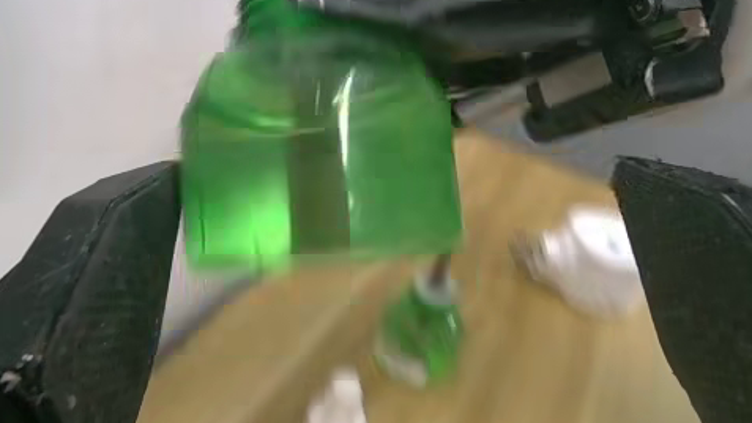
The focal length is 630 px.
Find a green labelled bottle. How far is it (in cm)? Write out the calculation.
Location: (320, 160)
Edges: (181, 126), (445, 101)
Apparent span = sqrt((445 - 181)^2 + (126 - 101)^2) = 265 px
True span: about 4.1 cm
Distance = focal length * true span / apparent span = 630 * 4.1 / 265 = 9.7 cm
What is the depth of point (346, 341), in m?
0.331
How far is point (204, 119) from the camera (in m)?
0.096
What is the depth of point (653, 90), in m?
0.125
